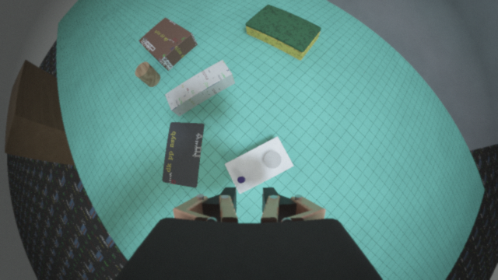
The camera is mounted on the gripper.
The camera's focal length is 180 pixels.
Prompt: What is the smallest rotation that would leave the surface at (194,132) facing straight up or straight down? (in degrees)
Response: about 0°

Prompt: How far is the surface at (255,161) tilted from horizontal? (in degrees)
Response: about 0°

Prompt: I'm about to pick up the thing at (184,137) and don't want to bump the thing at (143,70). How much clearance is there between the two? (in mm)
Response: about 77 millimeters

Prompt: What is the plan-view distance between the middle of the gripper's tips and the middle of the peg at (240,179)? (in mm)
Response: about 19 millimeters

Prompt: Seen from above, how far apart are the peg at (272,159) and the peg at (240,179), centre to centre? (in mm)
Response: about 40 millimeters

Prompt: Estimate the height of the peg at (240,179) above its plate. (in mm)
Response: about 14 millimeters

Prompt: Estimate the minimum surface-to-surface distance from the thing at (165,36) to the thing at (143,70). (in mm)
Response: about 14 millimeters

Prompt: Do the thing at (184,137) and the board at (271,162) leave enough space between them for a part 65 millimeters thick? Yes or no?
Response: no

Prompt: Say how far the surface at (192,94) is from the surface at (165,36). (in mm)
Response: about 136 millimeters

